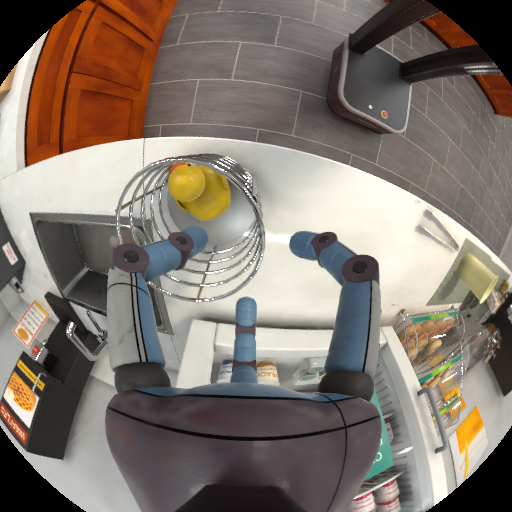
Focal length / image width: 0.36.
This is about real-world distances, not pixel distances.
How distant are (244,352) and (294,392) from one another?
0.10 m

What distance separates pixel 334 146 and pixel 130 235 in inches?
46.64

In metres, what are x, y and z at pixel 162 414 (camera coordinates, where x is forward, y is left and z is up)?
(0.022, 0.017, -0.029)

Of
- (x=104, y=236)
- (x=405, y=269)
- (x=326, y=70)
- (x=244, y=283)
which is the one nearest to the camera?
(x=244, y=283)

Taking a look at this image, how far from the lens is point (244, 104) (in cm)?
83.0

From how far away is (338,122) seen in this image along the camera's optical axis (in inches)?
34.17

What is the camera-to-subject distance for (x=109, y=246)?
0.47 meters

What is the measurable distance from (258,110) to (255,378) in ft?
3.93

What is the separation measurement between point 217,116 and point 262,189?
38.85 inches

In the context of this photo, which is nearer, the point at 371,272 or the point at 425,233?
the point at 371,272

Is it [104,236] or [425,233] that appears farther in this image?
[104,236]

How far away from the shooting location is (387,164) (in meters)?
0.98

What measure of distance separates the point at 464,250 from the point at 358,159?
932mm

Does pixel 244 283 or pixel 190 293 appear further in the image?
pixel 190 293

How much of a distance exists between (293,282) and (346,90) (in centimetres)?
98.2

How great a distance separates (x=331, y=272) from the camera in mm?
89

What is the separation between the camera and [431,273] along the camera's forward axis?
34.6cm

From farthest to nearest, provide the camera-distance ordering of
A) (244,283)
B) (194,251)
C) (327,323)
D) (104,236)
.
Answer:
(104,236)
(327,323)
(244,283)
(194,251)

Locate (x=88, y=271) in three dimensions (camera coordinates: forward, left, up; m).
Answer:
(0.515, 0.658, -0.061)

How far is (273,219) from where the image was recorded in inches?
10.88

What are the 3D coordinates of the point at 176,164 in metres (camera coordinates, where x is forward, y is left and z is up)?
(0.176, 0.089, 0.102)

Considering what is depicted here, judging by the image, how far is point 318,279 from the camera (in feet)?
1.12

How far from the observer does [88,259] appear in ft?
1.64
